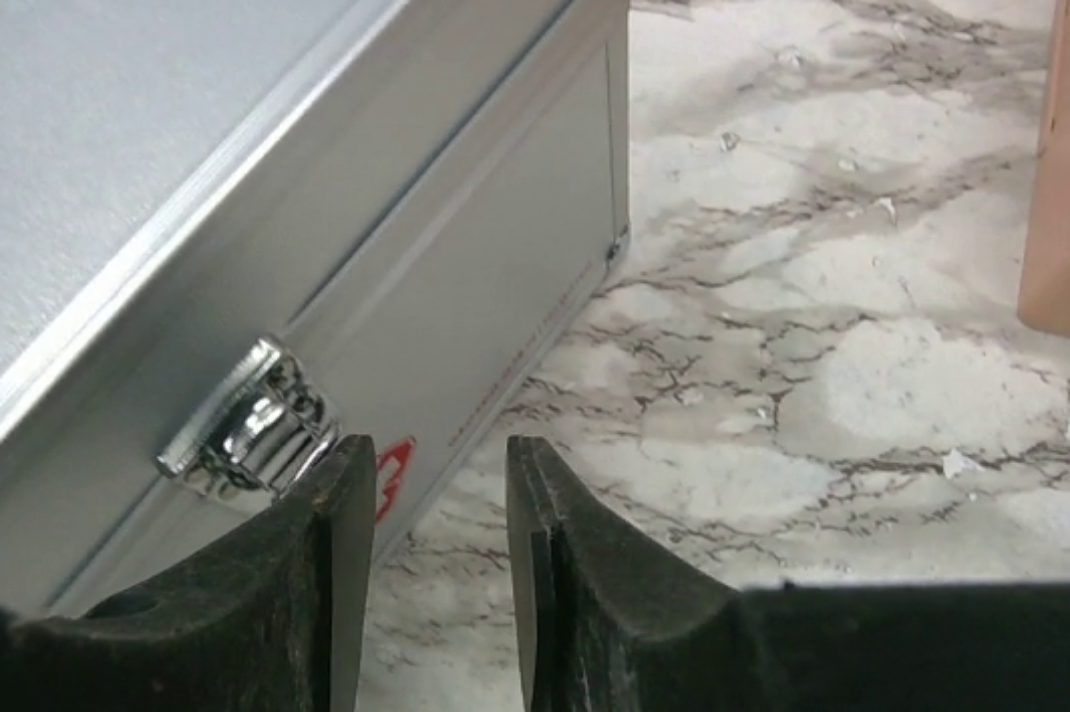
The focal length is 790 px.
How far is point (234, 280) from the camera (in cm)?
12.4
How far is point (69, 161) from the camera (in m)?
0.12
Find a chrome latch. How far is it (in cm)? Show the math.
Pixel: (248, 421)
Edge pixels: (210, 490), (306, 379)
Size in pixels = √((306 - 210)² + (490 - 379)²) = 147 px
True size ≈ 2.6 cm
Depth = focal length × true size / size in pixels = 790 × 2.6 / 147 = 14.0 cm
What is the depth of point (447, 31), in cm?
13.3
